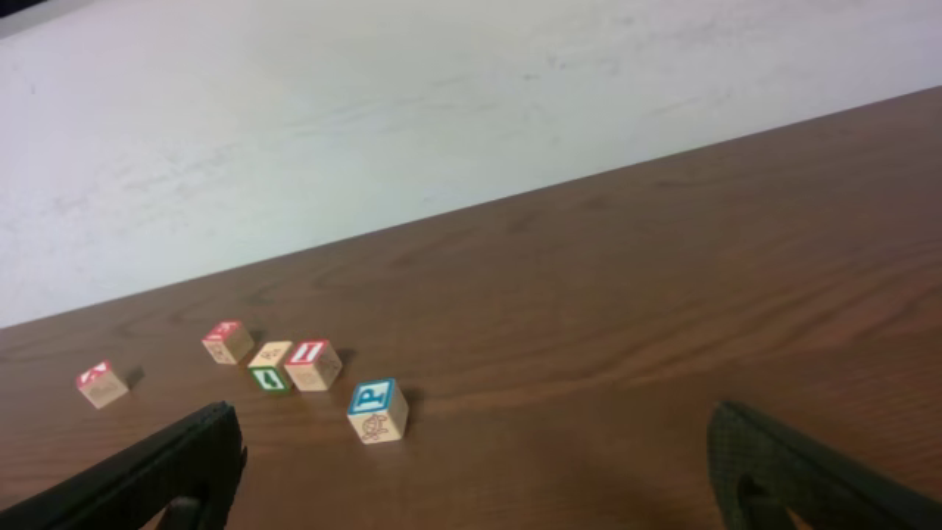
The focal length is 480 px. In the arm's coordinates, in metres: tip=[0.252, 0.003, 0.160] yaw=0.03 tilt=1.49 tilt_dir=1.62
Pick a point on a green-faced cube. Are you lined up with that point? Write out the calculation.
Green-faced cube: at (267, 367)
Spot straight below the gripper: below the image
Offset right in the image ~ -0.217 m
Offset up in the image ~ 0.236 m
Image right, in the arm's axes = (cos(yaw), sin(yaw)) = (cos(0.03), sin(0.03)) = (1.000, 0.030)
Image up, in the arm's axes = (-sin(yaw), cos(yaw)) = (-0.030, 1.000)
Move = offset right * image right + offset up * image up = -0.217 * (1.000, 0.030) + 0.236 * (-0.030, 1.000) = (-0.224, 0.229) m
New position = tip + move = (0.252, 0.003) + (-0.224, 0.229) = (0.028, 0.232) m
Distance to move = sqrt((-0.224)**2 + 0.229**2) = 0.320 m
Lined up (within 0.02 m)? 0.320 >= 0.02, so no
